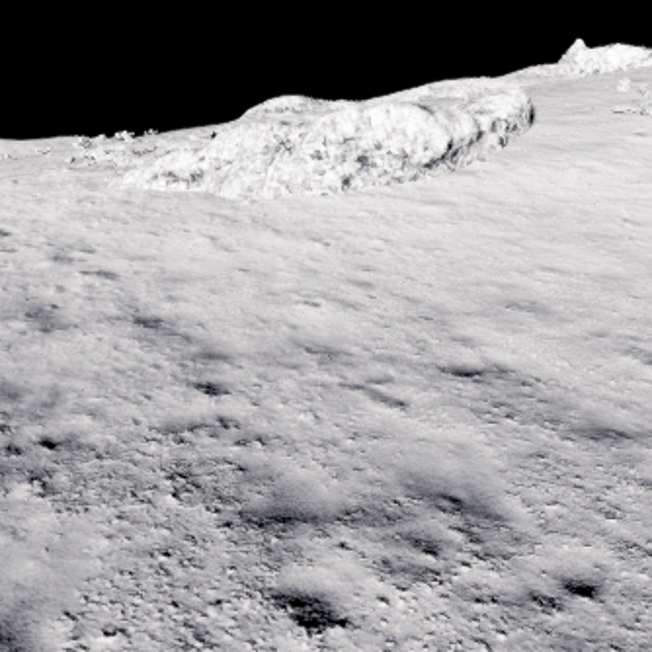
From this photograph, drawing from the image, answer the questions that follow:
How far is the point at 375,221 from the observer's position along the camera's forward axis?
16951 millimetres

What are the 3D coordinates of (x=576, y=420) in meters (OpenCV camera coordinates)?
(3.25, 1.19, 7.96)

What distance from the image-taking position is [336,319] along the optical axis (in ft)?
36.9

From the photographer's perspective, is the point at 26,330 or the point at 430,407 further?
the point at 26,330

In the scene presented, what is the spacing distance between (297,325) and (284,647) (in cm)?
661

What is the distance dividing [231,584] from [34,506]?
234 centimetres

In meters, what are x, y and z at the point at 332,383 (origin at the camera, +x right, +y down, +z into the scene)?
(0.13, 0.76, 8.98)

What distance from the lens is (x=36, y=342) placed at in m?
10.7

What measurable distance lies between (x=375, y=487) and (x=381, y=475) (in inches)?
8.7

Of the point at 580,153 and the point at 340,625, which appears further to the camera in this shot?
the point at 580,153

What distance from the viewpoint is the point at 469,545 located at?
5.89 meters

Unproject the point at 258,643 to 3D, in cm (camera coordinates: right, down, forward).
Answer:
(-47, 230, 498)

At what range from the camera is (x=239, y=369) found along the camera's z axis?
9475 mm

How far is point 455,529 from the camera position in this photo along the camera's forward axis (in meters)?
6.08

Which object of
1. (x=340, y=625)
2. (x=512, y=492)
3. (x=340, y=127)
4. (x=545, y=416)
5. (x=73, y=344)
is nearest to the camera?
(x=340, y=625)

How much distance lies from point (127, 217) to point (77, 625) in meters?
15.3

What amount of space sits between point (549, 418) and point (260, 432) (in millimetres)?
3662

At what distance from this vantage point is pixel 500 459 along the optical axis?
7.16 m

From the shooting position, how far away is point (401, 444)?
7.51 meters

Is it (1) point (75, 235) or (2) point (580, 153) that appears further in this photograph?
(2) point (580, 153)

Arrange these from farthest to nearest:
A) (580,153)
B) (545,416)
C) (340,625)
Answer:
1. (580,153)
2. (545,416)
3. (340,625)

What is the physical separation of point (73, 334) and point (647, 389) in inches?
360

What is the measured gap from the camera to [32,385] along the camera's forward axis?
9.17 metres
